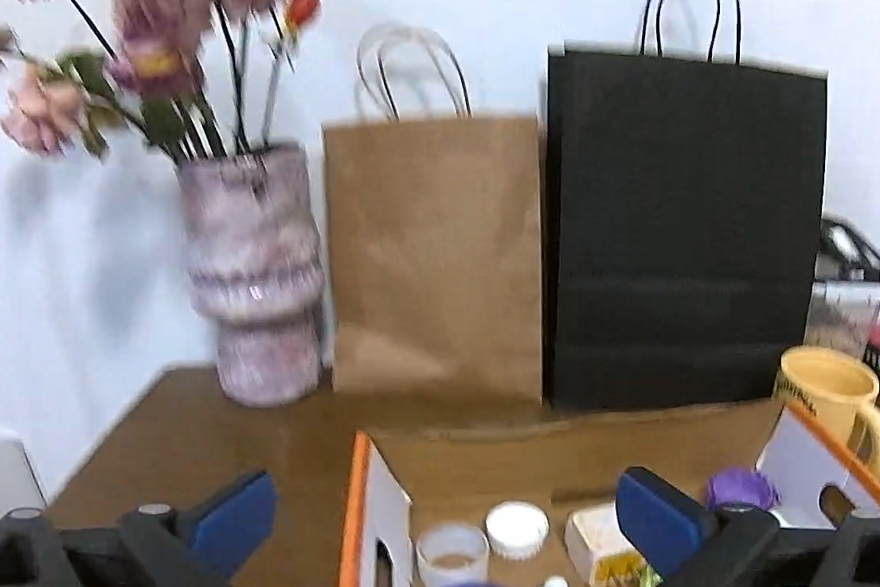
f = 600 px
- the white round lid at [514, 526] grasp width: 4.0cm.
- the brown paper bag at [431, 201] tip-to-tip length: 34.7cm.
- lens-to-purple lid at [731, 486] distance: 38.7cm.
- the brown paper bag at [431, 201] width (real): 19.9cm.
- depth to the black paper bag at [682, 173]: 46.1cm.
